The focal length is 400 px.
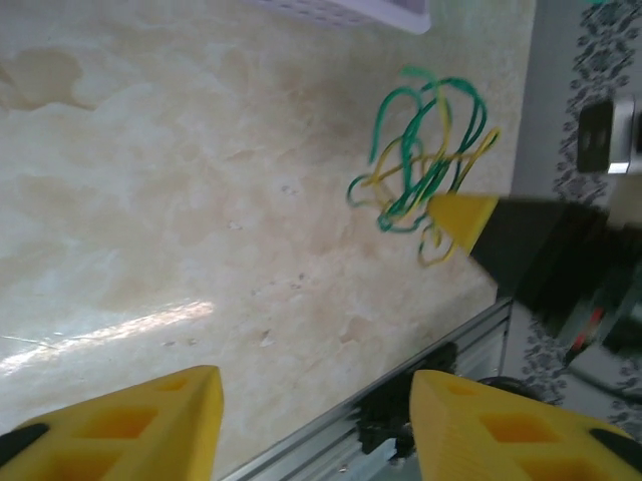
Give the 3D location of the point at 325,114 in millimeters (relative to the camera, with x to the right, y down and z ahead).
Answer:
(9, -99, 303)

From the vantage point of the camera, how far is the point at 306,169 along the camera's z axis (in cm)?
30.0

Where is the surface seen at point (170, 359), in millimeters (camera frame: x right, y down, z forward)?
(-92, 74, 251)

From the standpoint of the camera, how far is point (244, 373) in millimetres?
296

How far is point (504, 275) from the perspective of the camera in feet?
0.691

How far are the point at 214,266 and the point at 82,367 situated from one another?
9.3cm

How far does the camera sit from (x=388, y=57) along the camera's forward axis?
34.1 centimetres

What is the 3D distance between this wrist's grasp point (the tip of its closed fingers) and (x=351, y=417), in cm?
35.2

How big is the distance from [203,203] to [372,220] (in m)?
0.175

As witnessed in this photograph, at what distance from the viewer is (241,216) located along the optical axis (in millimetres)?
268

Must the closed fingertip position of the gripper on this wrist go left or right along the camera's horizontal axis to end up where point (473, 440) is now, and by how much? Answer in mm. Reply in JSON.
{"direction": "right", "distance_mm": 24}

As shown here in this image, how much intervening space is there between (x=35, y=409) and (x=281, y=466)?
21.6cm

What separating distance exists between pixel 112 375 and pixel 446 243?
15.25 inches

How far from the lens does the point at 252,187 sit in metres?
0.269

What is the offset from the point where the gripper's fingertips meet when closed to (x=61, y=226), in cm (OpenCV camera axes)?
(-12.7, -4.3, 10.1)

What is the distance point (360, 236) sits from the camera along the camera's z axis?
0.363 metres

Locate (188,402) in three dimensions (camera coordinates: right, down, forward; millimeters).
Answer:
(-23, 29, 73)

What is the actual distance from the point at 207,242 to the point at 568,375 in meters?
0.670

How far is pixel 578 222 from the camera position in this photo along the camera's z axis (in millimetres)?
201

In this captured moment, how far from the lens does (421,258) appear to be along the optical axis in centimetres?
44.7

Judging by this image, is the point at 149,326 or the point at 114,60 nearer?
the point at 114,60

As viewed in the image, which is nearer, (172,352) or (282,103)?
(172,352)

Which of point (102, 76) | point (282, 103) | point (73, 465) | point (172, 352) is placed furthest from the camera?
point (282, 103)

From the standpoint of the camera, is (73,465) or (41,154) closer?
(73,465)

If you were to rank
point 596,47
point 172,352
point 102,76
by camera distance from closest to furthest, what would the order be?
point 102,76 → point 172,352 → point 596,47

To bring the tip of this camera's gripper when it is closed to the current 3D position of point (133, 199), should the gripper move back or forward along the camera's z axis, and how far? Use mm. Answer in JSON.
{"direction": "forward", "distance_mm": 123}

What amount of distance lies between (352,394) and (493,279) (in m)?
0.241
